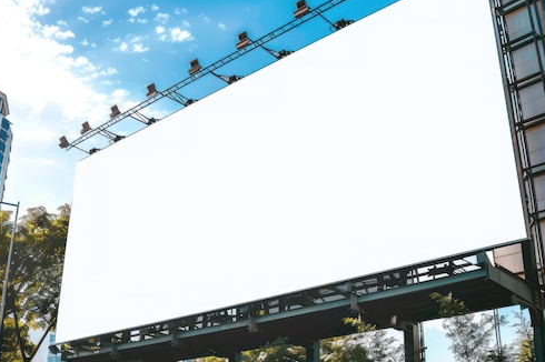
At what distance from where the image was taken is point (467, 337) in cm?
2075

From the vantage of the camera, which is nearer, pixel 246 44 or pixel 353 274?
pixel 353 274

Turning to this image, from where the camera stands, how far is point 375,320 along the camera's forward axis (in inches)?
912

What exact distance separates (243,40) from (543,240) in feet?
48.0

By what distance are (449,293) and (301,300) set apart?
230 inches

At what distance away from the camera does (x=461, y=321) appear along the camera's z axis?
20.9 m

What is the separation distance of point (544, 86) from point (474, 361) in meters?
8.84

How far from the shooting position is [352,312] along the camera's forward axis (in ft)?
74.0

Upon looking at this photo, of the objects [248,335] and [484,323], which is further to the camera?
[248,335]

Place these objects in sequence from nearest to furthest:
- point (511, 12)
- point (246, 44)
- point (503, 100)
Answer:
point (503, 100) < point (511, 12) < point (246, 44)

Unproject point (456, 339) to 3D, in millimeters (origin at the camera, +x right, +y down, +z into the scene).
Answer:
(5537, 4771, 20773)

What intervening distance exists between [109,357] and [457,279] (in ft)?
60.8

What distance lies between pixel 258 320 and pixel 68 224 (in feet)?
56.6

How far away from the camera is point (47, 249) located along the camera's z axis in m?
37.2

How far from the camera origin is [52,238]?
123ft

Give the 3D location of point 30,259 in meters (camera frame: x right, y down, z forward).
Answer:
(-13.16, 4.26, 37.25)

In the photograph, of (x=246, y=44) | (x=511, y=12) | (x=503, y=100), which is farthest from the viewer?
(x=246, y=44)

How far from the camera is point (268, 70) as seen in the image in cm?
2757

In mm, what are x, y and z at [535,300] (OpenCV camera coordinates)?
(7854, 3573, 20676)

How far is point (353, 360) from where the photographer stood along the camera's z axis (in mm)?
22378

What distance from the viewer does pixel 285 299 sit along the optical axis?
80.2 feet

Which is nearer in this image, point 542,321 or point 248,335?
point 542,321

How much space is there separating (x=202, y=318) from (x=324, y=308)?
740 cm
